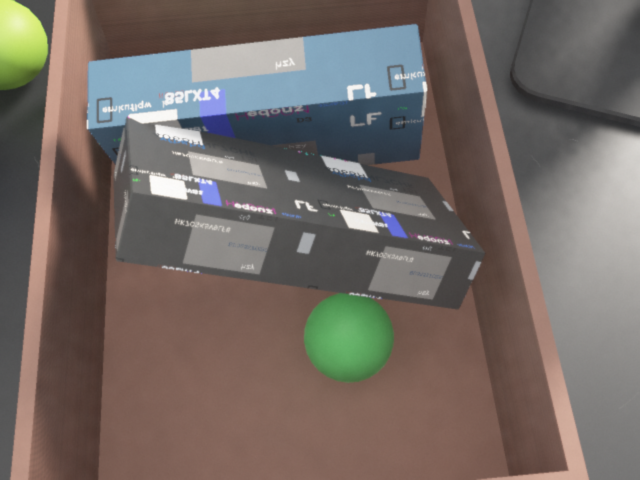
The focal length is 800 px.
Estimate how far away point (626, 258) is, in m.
0.544
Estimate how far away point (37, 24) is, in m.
0.599
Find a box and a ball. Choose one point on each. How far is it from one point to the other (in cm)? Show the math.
Box: at (276, 94), depth ≈ 42.1 cm
Ball: at (349, 337), depth ≈ 46.1 cm
Difference across the image ≈ 13.9 cm
Depth difference = 46.1 − 42.1 = 4.0 cm
Total distance = √(difference across the image² + depth difference²) = √(13.9² + 4.0²) = 14.5 cm
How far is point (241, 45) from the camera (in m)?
0.432
